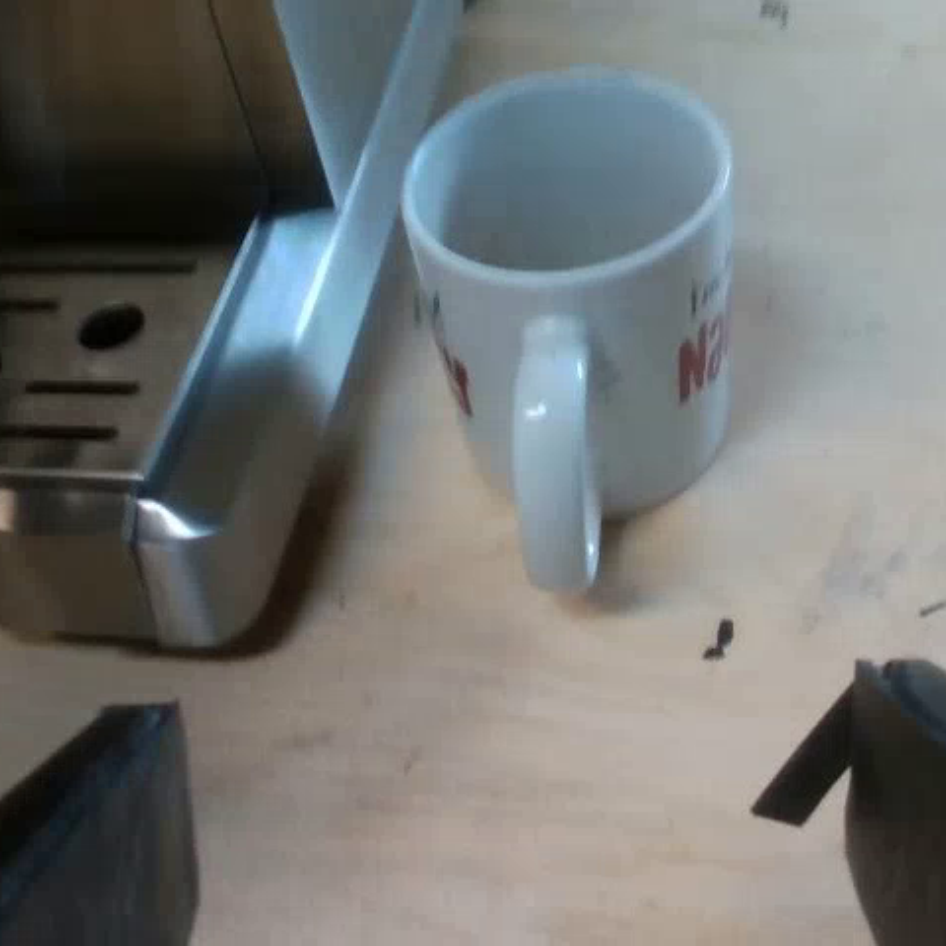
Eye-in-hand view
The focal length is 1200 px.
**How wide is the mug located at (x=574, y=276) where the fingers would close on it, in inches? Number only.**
3.0

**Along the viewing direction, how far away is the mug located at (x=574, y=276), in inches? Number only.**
10.8

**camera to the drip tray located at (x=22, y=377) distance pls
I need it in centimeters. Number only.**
33.0

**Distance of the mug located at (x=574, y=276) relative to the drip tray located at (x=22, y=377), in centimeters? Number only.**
15.8

